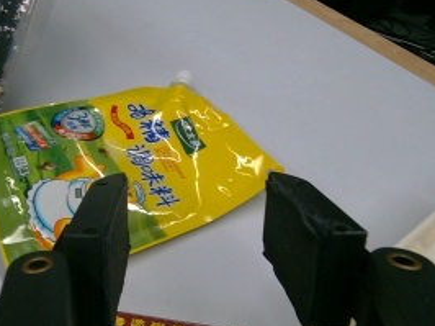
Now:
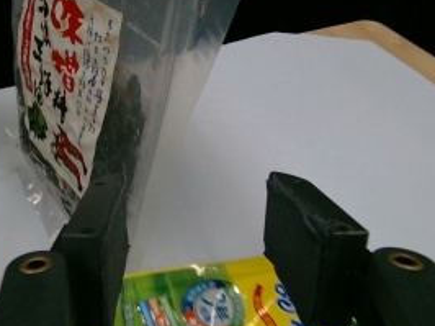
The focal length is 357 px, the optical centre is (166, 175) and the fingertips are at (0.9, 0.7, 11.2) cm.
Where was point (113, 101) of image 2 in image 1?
out of view
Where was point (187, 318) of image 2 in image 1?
[56, 130]
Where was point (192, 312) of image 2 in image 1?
[60, 126]
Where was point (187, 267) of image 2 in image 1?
[55, 105]
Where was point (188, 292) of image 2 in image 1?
[56, 116]
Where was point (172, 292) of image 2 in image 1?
[43, 118]
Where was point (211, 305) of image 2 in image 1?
[76, 119]
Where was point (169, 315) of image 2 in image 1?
[41, 130]
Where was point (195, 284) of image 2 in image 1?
[62, 111]
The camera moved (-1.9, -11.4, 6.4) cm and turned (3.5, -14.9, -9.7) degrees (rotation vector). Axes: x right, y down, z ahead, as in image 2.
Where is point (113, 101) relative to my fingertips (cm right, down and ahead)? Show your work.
Match in image 1: out of view, so can't triangulate
Estimated depth ~ 19.0 cm
Right of the camera = (x - centre x) * depth / focal length = (113 - 166) * 19.0 / 357 = -2.8 cm
Down from the camera = (y - centre y) * depth / focal length = (101 - 175) * 19.0 / 357 = -3.9 cm
Offset = (right, down, depth) - fingertips = (-2.8, -3.9, 19.0) - (0.9, 0.7, 11.2) = (-3.7, -4.6, 7.8) cm
Between the fingers? no
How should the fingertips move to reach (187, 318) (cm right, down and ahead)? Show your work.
Match in image 1: (56, 130)
Lens distortion: small
Corrected for the turn = (56, 130) rotated by (-3.5, 14.9, 9.7) degrees = (159, 144)
Disparity in y = 144 - 318 = -174 px
Pixels from centre = 144 - 175 = -31 px
Depth = (focal length * move down - pixels from centre * move ahead) / disparity = (357 * (-11.4) - (-31) * 6.4) / (-174) = (-4069.8 - (-198.4)) / (-174) = -3871.4 / (-174) = 22.2 cm
Right of the camera = (x - centre x) * depth / focal length = (187 - 166) * 22.2 / 357 = 1.3 cm
Down from the camera = (y - centre y) * depth / focal length = (318 - 175) * 22.2 / 357 = 8.9 cm
Offset = (right, down, depth) - fingertips = (1.3, 8.9, 22.2) - (0.9, 0.7, 11.2) = (0.4, 8.2, 11.0) cm
Between the fingers? no
